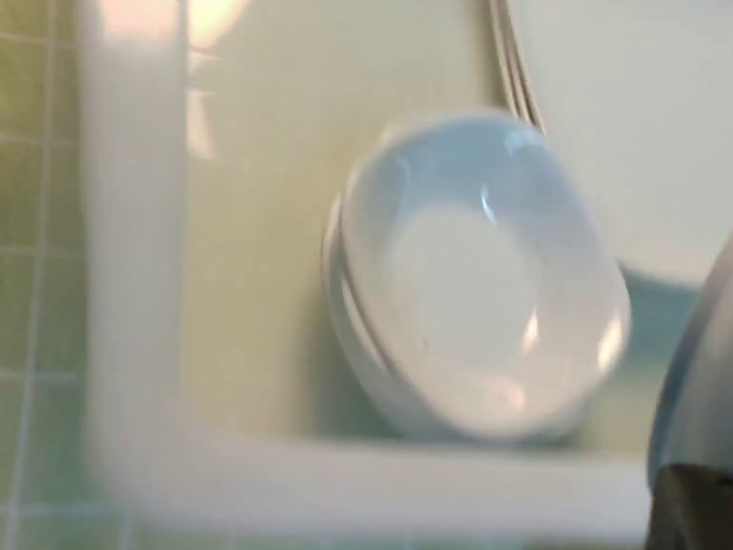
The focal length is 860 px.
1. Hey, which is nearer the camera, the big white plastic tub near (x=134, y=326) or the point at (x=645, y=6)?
Looks like the big white plastic tub near (x=134, y=326).
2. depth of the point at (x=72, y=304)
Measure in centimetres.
36 cm from the camera.
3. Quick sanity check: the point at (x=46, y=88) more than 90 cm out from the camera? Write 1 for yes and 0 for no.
0
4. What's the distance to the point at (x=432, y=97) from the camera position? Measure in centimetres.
Somewhere near 46 cm.
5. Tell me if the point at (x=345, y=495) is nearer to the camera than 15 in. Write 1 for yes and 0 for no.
1
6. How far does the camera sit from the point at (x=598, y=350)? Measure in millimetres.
Close to 360 mm.
